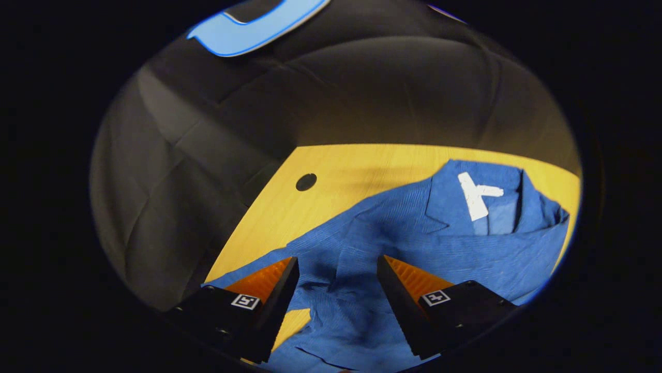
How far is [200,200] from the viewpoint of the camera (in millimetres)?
538

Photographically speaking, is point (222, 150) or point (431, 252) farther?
point (222, 150)

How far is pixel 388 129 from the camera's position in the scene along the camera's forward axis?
0.308m

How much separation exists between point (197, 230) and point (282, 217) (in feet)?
2.074

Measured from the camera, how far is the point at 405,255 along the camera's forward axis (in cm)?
18.5

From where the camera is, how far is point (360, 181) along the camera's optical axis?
304 mm

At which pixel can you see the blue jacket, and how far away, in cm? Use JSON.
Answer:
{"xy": [414, 243], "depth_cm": 18.8}

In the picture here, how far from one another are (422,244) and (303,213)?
21.1 centimetres

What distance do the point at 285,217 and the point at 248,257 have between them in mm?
124

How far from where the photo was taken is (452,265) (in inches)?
5.65

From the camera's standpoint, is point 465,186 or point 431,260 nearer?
point 431,260

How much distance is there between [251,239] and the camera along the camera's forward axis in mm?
304

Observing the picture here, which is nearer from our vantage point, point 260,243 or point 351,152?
point 260,243

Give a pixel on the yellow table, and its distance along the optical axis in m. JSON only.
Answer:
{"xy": [352, 170], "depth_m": 0.332}

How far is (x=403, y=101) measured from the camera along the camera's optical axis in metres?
0.226

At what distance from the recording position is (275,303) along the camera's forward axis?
0.071 meters

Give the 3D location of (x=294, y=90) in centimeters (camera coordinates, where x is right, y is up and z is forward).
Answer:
(-7.8, 23.3, 27.5)

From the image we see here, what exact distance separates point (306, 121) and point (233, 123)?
0.942ft

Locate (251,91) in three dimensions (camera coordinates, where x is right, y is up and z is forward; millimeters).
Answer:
(-191, 267, 291)
